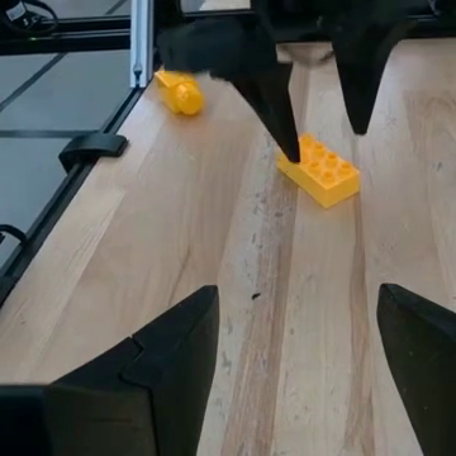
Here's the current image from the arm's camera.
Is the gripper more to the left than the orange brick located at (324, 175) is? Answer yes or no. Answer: Yes
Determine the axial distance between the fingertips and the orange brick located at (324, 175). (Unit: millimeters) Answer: 194
